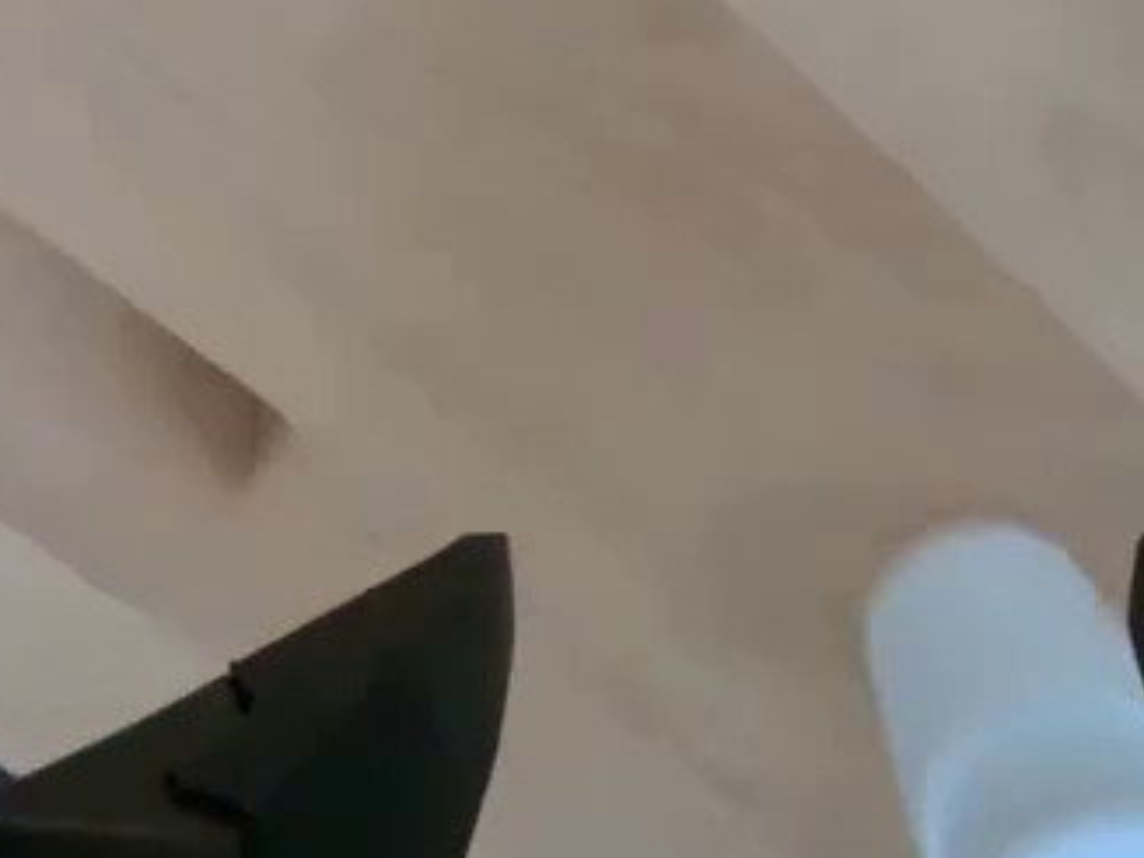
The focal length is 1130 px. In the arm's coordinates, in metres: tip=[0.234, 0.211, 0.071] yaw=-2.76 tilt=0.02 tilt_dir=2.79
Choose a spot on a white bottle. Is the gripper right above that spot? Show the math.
White bottle: pixel (1065, 849)
Spot straight below the gripper: (768, 327)
Gap right in the picture ≈ 0.032 m
Gap up in the picture ≈ -0.042 m
Picture right, in the arm's axes = (cos(yaw), sin(yaw)) = (cos(-2.76), sin(-2.76)) = (-0.928, -0.372)
Picture up, in the arm's axes = (-sin(yaw), cos(yaw)) = (0.372, -0.928)
Move = gap right × picture right + gap up × picture up = 0.032 × (-0.928, -0.372) + (-0.042) × (0.372, -0.928) = (-0.045, 0.027) m
Goal = tip + move = (0.234, 0.211) + (-0.045, 0.027) = (0.189, 0.238) m
Length of the move = √((-0.045)² + 0.027²) = 0.052 m
Lined up (within 0.02 m)? 0.052 ≥ 0.02, so no
